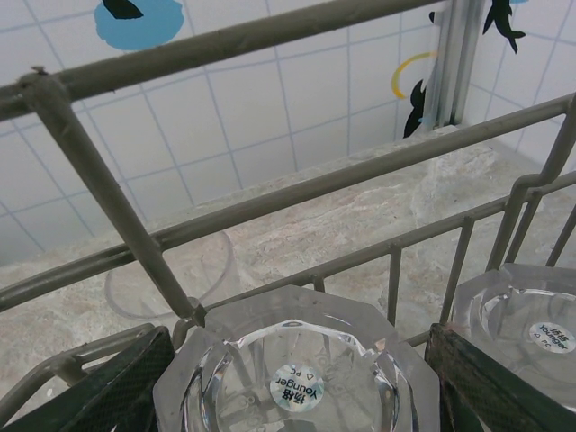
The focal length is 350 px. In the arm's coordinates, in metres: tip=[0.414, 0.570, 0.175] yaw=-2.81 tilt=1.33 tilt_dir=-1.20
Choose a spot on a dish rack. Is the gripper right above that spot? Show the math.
Dish rack: at (271, 199)
Where the gripper would land: (299, 345)
Gap right in the image ≈ -0.002 m
Gap up in the image ≈ 0.016 m
Image right, in the arm's axes = (cos(yaw), sin(yaw)) = (cos(-2.81), sin(-2.81)) = (-0.946, -0.326)
Image up, in the arm's axes = (-sin(yaw), cos(yaw)) = (0.326, -0.946)
Move = gap right · image right + gap up · image up = -0.002 · (-0.946, -0.326) + 0.016 · (0.326, -0.946) = (0.007, -0.014) m
Goal = tip + move = (0.414, 0.570) + (0.007, -0.014) = (0.421, 0.556) m
Distance to move = √(0.007² + (-0.014)²) = 0.016 m
Lined up (within 0.02 m)? 0.016 < 0.02, so yes
